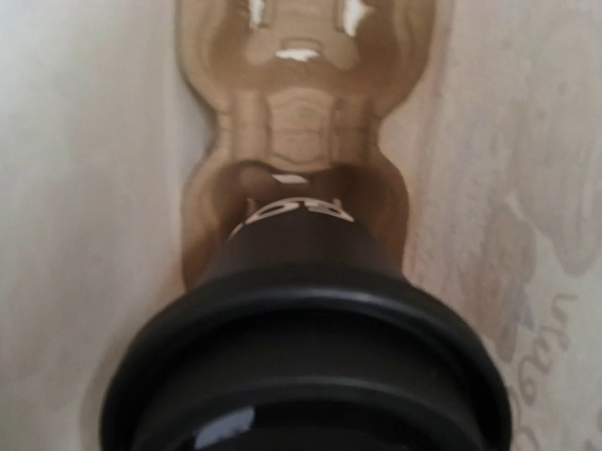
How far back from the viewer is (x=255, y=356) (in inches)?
2.94

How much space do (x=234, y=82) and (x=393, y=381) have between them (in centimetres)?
17.8

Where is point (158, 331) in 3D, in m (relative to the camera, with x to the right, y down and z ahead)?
(-0.024, 0.018, 0.081)

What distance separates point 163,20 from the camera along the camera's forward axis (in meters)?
0.209

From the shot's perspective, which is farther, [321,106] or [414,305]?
[321,106]

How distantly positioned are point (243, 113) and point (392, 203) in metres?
0.083

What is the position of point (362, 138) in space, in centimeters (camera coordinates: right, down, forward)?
(3.1, -4.1, 22.4)

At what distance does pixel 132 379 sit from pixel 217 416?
0.023 meters

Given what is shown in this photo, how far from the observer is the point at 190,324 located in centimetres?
8.0

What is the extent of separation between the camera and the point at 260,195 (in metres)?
0.239

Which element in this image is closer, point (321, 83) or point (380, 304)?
point (380, 304)

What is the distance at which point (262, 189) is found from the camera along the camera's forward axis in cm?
23.7

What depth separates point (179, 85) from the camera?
22.4cm

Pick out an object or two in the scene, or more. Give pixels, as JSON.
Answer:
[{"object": "brown cardboard carrier", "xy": [301, 122]}]

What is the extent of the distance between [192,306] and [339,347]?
26 millimetres

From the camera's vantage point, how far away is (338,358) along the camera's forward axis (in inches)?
2.93

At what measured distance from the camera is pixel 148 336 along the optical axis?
0.082 metres
